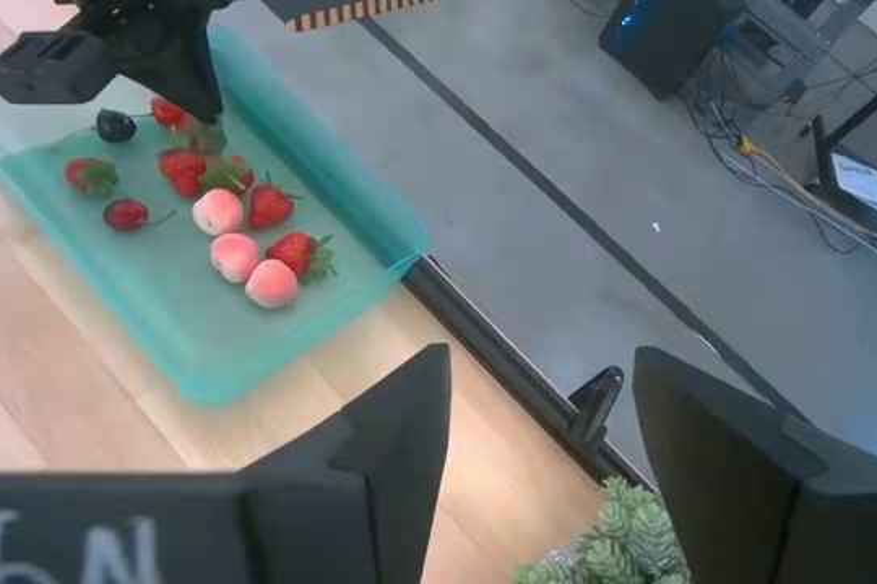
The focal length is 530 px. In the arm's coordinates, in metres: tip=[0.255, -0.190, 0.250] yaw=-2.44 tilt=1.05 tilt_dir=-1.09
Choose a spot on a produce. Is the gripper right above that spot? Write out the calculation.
Produce: pixel (273, 281)
Going straight down, the gripper lands at: (345, 580)
Gap right in the picture: about -0.082 m
Gap up in the picture: about 0.170 m
Picture right, in the arm's axes = (cos(yaw), sin(yaw)) = (cos(-2.44), sin(-2.44)) = (-0.764, -0.645)
Picture up, in the arm's axes = (-sin(yaw), cos(yaw)) = (0.645, -0.764)
Move = gap right * picture right + gap up * picture up = -0.082 * (-0.764, -0.645) + 0.170 * (0.645, -0.764) = (0.172, -0.077) m
Target = tip + move = (0.255, -0.190) + (0.172, -0.077) = (0.427, -0.267) m
Distance to move = sqrt(0.172^2 + (-0.077)^2) = 0.188 m
Lined up (within 0.02 m)? 0.188 >= 0.02, so no
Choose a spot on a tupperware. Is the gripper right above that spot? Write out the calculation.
Tupperware: pixel (216, 341)
Going straight down, the gripper lands at: (345, 580)
Gap right in the picture: about -0.108 m
Gap up in the picture: about 0.134 m
Picture right, in the arm's axes = (cos(yaw), sin(yaw)) = (cos(-2.44), sin(-2.44)) = (-0.764, -0.645)
Picture up, in the arm's axes = (-sin(yaw), cos(yaw)) = (0.645, -0.764)
Move = gap right * picture right + gap up * picture up = -0.108 * (-0.764, -0.645) + 0.134 * (0.645, -0.764) = (0.169, -0.033) m
Target = tip + move = (0.255, -0.190) + (0.169, -0.033) = (0.424, -0.223) m
Distance to move = sqrt(0.169^2 + (-0.033)^2) = 0.172 m
Lined up (within 0.02 m)? 0.172 >= 0.02, so no
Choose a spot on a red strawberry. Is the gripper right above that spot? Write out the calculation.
Red strawberry: pixel (270, 211)
Going straight down, the gripper lands at: (345, 580)
Gap right in the picture: about -0.099 m
Gap up in the picture: about 0.234 m
Picture right, in the arm's axes = (cos(yaw), sin(yaw)) = (cos(-2.44), sin(-2.44)) = (-0.764, -0.645)
Picture up, in the arm's axes = (-sin(yaw), cos(yaw)) = (0.645, -0.764)
Move = gap right * picture right + gap up * picture up = -0.099 * (-0.764, -0.645) + 0.234 * (0.645, -0.764) = (0.227, -0.115) m
Target = tip + move = (0.255, -0.190) + (0.227, -0.115) = (0.482, -0.305) m
Distance to move = sqrt(0.227^2 + (-0.115)^2) = 0.254 m
Lined up (within 0.02 m)? 0.254 >= 0.02, so no
